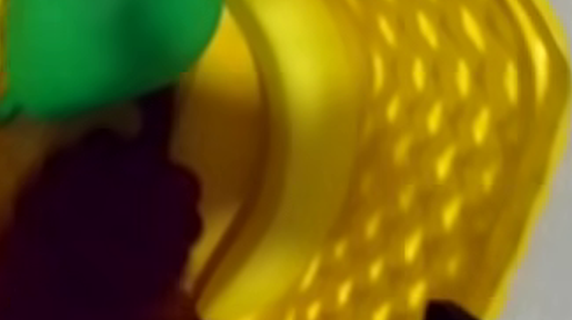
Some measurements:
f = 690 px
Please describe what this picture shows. The picture is a blurry close-up of a smooth green object and a dark purple, bumpy-edged object beside a shiny yellow basket-like container, with a pale grey area at the right edge.
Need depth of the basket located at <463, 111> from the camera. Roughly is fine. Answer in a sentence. Measured from the camera, the basket located at <463, 111> is 20 centimetres away.
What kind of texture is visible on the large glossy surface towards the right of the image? Rows of small raised bumps
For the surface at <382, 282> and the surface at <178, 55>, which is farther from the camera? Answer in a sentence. Ranking the surface at <382, 282> and the surface at <178, 55> by depth, the farther comes out as the surface at <382, 282>.
